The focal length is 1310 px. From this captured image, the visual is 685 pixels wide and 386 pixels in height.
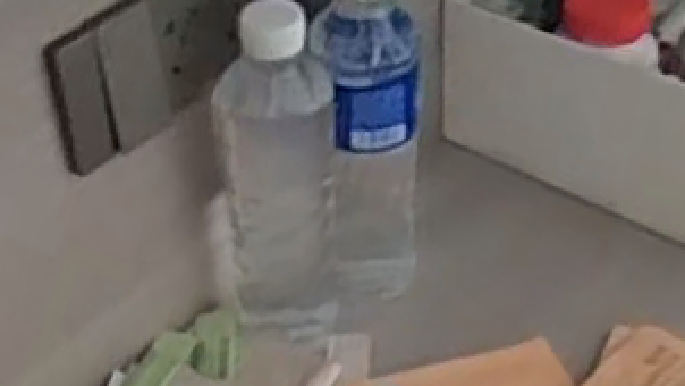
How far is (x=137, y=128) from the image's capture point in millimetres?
644

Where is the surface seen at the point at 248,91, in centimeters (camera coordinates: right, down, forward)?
(-4.7, -5.1, 65.9)

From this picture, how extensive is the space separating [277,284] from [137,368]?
0.096 meters

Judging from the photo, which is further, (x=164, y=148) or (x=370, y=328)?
(x=370, y=328)

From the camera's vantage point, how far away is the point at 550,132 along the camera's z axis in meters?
0.837

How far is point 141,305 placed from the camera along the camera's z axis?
2.408 feet

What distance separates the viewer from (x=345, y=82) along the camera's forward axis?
69.1 cm

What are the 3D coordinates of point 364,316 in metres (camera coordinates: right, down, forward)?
(0.012, 0.072, 0.773)

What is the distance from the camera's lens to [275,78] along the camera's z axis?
658 millimetres

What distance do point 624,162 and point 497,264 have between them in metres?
0.107

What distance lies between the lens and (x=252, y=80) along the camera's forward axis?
65.6 centimetres

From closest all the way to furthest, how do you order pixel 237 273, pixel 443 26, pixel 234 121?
pixel 234 121 < pixel 237 273 < pixel 443 26

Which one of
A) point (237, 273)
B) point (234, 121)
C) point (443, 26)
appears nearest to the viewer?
point (234, 121)

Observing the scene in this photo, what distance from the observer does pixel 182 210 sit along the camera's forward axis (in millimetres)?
724

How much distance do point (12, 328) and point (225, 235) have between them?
0.132m

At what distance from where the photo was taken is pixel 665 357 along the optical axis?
0.736 metres

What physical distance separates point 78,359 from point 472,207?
26.8cm

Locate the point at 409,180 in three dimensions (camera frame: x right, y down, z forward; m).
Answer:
(0.041, -0.008, 0.828)

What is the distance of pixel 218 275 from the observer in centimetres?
76.2

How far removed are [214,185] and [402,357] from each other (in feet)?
0.484

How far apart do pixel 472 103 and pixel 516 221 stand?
0.265 feet

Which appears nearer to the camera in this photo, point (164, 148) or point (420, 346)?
point (164, 148)

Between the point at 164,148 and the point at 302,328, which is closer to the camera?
the point at 164,148
